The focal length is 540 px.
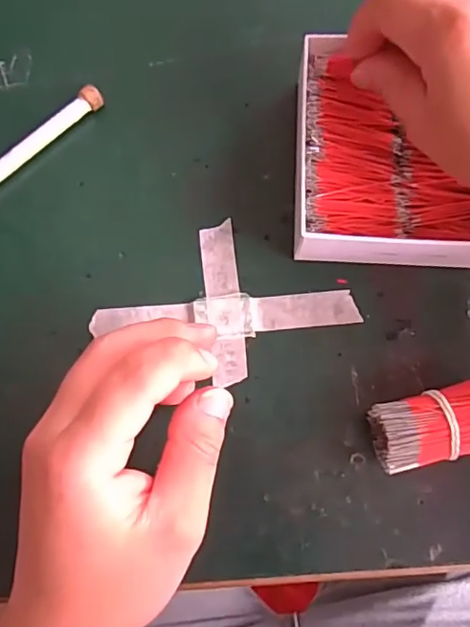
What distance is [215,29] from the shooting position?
0.325 m

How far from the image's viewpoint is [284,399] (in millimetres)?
281

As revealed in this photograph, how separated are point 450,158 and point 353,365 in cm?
11.2

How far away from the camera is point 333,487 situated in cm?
27.4

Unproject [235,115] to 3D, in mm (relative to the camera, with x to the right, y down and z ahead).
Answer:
(1, -115, 310)

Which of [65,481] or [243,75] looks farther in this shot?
[243,75]

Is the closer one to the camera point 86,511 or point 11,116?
point 86,511

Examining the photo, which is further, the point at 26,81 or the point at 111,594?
the point at 26,81

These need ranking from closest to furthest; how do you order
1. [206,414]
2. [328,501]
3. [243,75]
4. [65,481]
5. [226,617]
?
[65,481] < [206,414] < [328,501] < [243,75] < [226,617]

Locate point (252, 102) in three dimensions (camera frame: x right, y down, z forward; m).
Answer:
(0.010, -0.123, 0.312)

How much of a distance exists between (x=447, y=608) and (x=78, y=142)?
404 millimetres

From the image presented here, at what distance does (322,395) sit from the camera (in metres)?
0.282

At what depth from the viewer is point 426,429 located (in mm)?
251

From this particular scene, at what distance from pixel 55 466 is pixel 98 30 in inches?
10.30

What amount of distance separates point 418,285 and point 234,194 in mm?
112

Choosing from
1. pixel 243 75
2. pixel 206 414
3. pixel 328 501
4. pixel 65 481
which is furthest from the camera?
pixel 243 75

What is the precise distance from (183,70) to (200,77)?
0.44 inches

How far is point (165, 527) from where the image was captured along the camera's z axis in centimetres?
21.3

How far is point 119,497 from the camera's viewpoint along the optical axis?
0.683ft

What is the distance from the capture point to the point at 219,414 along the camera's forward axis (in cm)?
23.8

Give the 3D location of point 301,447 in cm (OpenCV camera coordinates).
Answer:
(3.3, 6.6, 27.6)

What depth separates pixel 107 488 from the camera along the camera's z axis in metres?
0.206

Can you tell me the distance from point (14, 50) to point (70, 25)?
0.121 feet
